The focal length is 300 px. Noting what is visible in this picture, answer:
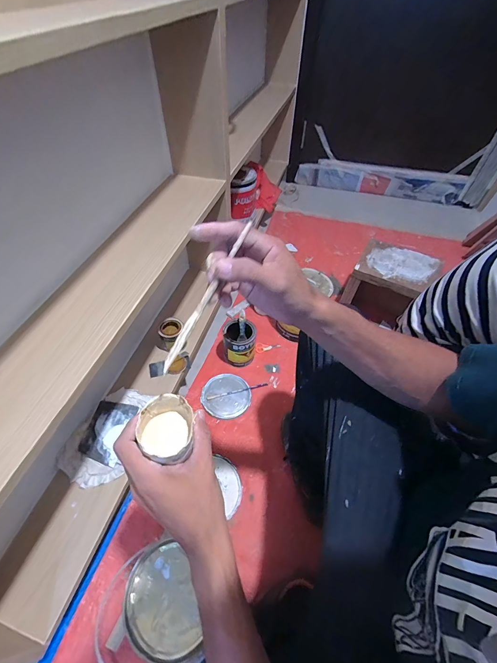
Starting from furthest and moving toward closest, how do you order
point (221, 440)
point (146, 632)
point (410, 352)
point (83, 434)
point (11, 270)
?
point (221, 440) → point (83, 434) → point (11, 270) → point (146, 632) → point (410, 352)

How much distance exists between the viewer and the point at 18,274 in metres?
0.611

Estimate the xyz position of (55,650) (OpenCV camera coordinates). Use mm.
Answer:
(-370, 612, 535)

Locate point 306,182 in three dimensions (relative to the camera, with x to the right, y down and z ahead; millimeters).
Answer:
(351, -909, 1866)

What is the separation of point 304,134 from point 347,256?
79.5cm

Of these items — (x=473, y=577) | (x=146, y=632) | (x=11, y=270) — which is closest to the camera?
(x=473, y=577)

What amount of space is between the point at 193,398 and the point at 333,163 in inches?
61.83

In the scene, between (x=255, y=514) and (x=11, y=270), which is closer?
(x=11, y=270)

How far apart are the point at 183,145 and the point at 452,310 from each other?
0.753 m

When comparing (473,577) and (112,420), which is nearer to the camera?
(473,577)

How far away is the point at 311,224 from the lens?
1.495m

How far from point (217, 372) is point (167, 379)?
0.627 ft

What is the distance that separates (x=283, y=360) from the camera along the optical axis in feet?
3.332

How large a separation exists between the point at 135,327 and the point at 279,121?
4.759 feet

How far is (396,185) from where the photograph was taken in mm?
1791

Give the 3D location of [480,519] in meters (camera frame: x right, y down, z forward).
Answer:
(0.191, 0.157, 0.247)

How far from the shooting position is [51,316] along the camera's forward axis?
23.94 inches

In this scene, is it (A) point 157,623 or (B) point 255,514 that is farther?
(B) point 255,514

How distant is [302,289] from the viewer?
1.009ft

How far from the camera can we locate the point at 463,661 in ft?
0.699

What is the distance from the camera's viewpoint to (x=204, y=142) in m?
0.760

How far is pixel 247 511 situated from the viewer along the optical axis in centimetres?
72.4
